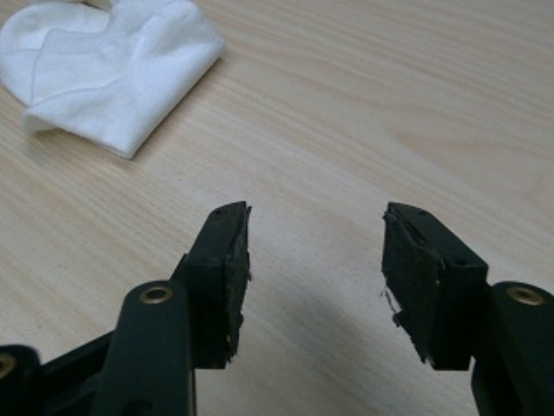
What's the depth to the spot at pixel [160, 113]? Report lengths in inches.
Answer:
7
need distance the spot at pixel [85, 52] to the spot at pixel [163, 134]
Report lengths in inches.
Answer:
2
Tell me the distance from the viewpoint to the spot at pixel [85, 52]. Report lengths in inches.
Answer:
7
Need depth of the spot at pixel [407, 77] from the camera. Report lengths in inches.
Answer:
8
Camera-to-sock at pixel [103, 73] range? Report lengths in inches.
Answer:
7
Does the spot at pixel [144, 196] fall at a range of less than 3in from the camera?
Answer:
No.
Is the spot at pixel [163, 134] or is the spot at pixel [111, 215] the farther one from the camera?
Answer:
spot at pixel [163, 134]
